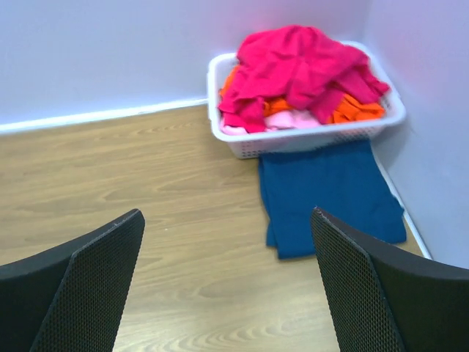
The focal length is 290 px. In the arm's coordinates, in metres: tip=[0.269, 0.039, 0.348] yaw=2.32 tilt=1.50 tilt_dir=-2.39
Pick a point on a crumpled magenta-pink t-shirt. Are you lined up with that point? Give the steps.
Crumpled magenta-pink t-shirt: pixel (293, 66)
Where the gripper would land if lowered straight down: (249, 324)
Offset right in the picture ~ 0.098 m
Offset up in the picture ~ 0.375 m
Picture right, in the arm's axes = (cos(yaw), sin(yaw)) = (cos(2.32), sin(2.32)) = (-0.681, 0.732)
Picture up, in the arm's axes = (-sin(yaw), cos(yaw)) = (-0.732, -0.681)
Move = offset right * picture right + offset up * picture up = 0.098 * (-0.681, 0.732) + 0.375 * (-0.732, -0.681) = (-0.341, -0.184) m
Goal = tip + move = (0.269, 0.039) + (-0.341, -0.184) = (-0.072, -0.145) m
Length of the move = sqrt((-0.341)**2 + (-0.184)**2) = 0.387 m
Lined up (within 0.02 m)? 0.387 >= 0.02, so no
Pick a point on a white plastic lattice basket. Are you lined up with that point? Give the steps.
White plastic lattice basket: pixel (308, 143)
Where the gripper would land if lowered straight down: (249, 324)
Offset right in the picture ~ 0.126 m
Offset up in the picture ~ 0.302 m
Picture right, in the arm's axes = (cos(yaw), sin(yaw)) = (cos(2.32), sin(2.32)) = (-0.681, 0.732)
Picture up, in the arm's axes = (-sin(yaw), cos(yaw)) = (-0.732, -0.681)
Move = offset right * picture right + offset up * picture up = 0.126 * (-0.681, 0.732) + 0.302 * (-0.732, -0.681) = (-0.307, -0.113) m
Goal = tip + move = (0.269, 0.039) + (-0.307, -0.113) = (-0.038, -0.074) m
Length of the move = sqrt((-0.307)**2 + (-0.113)**2) = 0.327 m
Lined up (within 0.02 m)? 0.327 >= 0.02, so no
